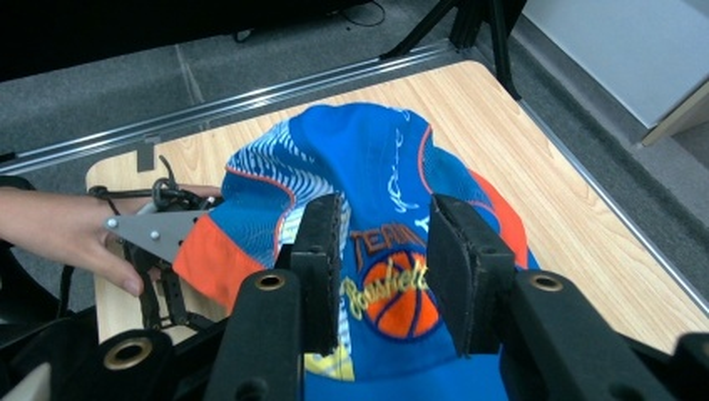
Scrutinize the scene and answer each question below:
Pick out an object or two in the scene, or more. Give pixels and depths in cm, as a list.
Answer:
- cap (377, 159): 16.6 cm

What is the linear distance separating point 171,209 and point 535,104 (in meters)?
1.44

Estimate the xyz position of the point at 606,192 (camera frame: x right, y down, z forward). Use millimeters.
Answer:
(834, -23, 1193)

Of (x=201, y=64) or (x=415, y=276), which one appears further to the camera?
(x=201, y=64)

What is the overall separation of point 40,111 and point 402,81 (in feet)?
4.59

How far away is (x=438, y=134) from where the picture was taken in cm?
50.9

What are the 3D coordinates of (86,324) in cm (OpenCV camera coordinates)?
(-34.1, 15.9, 45.9)

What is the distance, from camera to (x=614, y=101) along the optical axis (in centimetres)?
131.4

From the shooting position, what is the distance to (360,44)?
1553 millimetres

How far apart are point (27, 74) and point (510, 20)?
1.65 m

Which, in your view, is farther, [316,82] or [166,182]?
[316,82]

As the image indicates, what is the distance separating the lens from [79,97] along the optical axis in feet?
4.35

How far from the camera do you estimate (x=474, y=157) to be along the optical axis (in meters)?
0.49

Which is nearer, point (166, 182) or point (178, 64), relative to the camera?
point (166, 182)

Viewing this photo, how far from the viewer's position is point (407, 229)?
132 millimetres

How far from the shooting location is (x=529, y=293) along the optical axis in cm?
6.4

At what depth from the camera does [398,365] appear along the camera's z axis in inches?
5.15

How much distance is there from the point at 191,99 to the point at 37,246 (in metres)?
1.17
